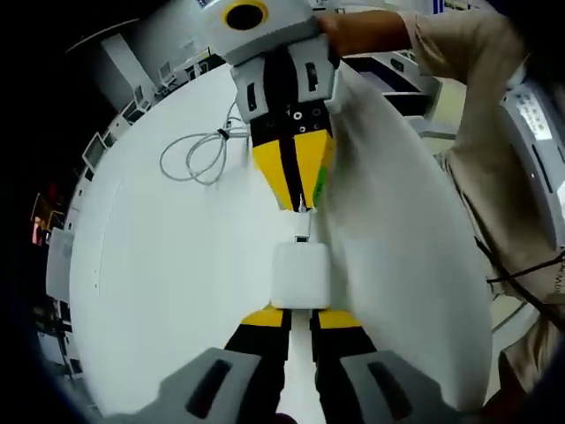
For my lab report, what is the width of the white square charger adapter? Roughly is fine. About 31 mm.
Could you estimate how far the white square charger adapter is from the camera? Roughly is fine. About 103 mm.
